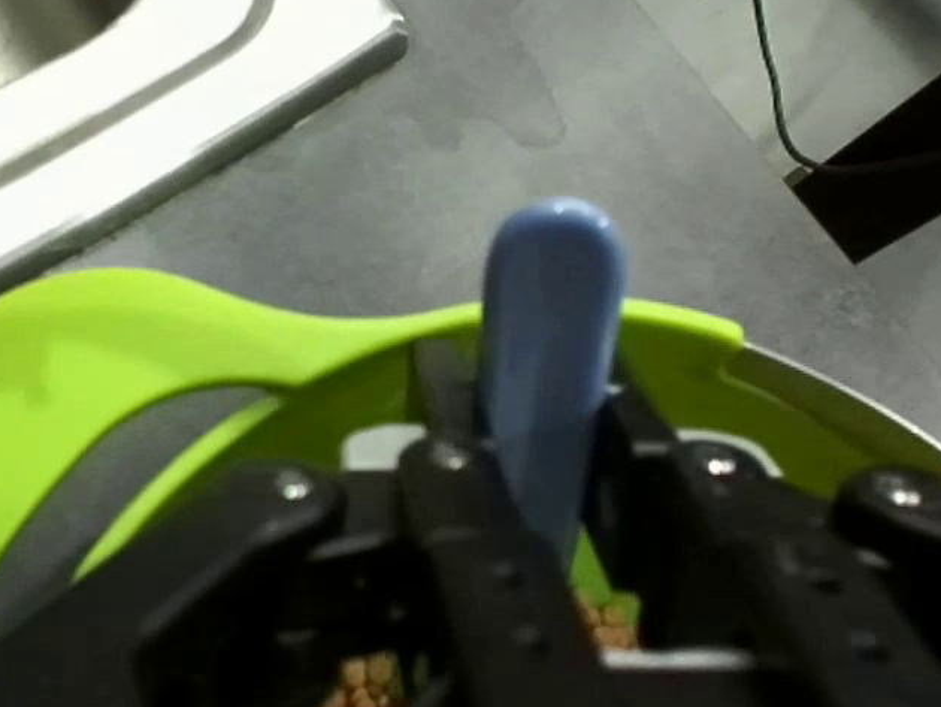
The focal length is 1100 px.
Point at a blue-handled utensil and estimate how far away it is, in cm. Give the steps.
Pixel: (554, 341)
Edges: (479, 369), (609, 389)
Span in pixels = sqrt((609 - 479)^2 + (389 - 369)^2) = 132 px
Physical span ≈ 1.8 cm
Depth = focal length * physical span / span in pixels = 1100 * 1.8 / 132 = 15.0 cm
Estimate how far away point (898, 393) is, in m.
0.276
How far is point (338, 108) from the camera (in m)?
0.279
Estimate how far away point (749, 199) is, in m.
0.288
